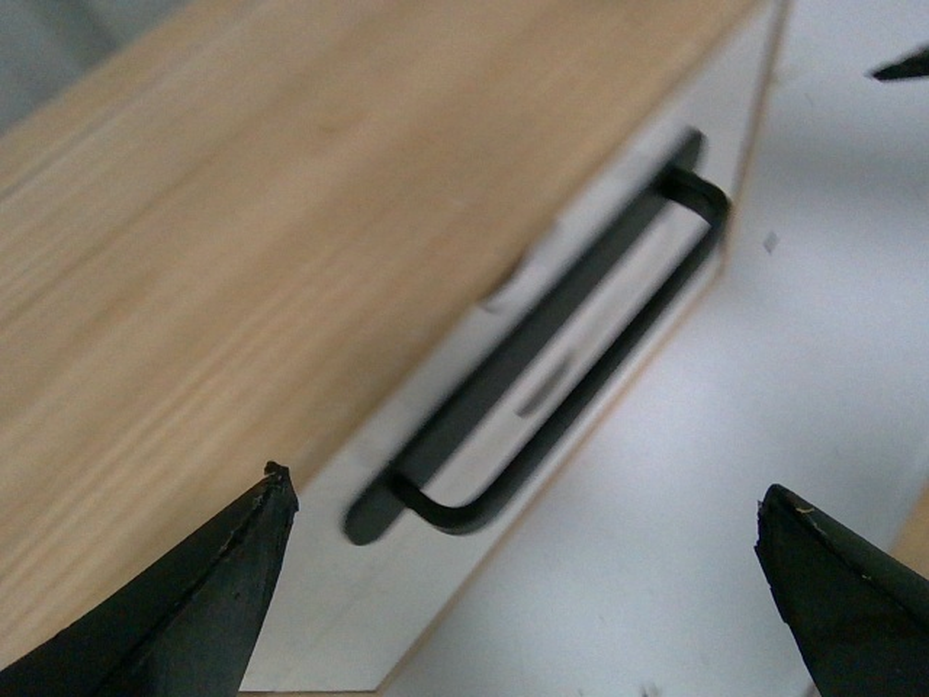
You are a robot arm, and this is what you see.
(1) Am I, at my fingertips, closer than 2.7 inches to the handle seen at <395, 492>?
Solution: no
